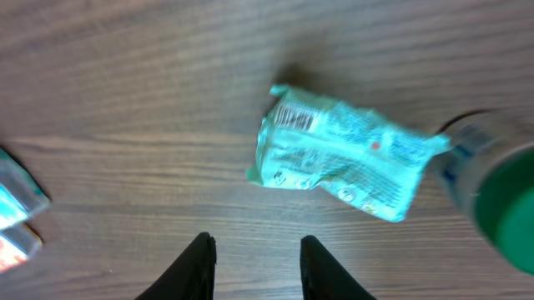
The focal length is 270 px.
Which way does the round green lid slide in the picture if it's pulled toward the green pack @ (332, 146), left or right?
Answer: left
From the camera's view, does the green pack add to the count of things on the gripper's right side?
Answer: yes
After mirroring the image top-to-bottom, on which side of the gripper, right or left, would the round green lid sit?
Answer: right
